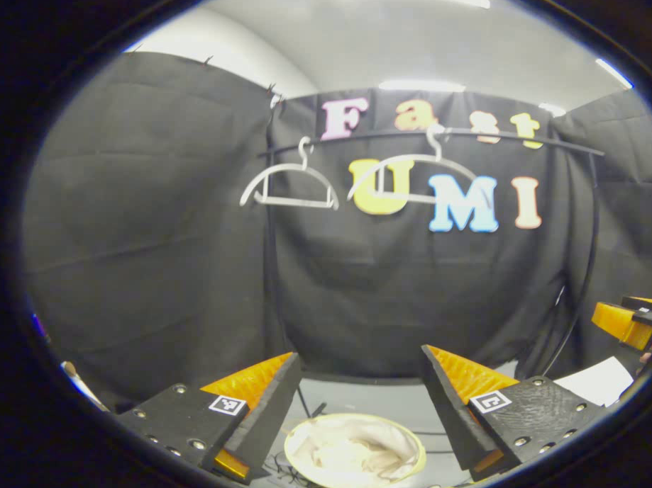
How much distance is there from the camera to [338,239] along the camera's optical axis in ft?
3.76

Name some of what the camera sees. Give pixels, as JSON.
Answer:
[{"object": "hamper", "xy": [299, 438]}, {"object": "black rail", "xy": [565, 145]}]

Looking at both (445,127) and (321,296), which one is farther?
(321,296)

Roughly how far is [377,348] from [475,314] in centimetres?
59.7

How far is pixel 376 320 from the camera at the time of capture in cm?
113.3

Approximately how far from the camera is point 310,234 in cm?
119.7

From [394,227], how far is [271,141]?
38.24 inches

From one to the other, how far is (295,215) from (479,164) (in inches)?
39.38

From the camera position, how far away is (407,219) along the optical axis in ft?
3.30

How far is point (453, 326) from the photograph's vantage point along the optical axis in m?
0.99

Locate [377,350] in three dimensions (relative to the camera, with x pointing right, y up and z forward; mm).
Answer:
(286, -713, 1173)

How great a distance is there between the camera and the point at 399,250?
1032 millimetres

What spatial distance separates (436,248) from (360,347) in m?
0.79

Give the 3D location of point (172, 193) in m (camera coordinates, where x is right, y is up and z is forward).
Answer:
(-0.736, 0.269, 0.872)

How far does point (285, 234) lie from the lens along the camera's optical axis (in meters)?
1.25

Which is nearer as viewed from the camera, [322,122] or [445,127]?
[445,127]

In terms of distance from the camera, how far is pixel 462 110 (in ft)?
2.73
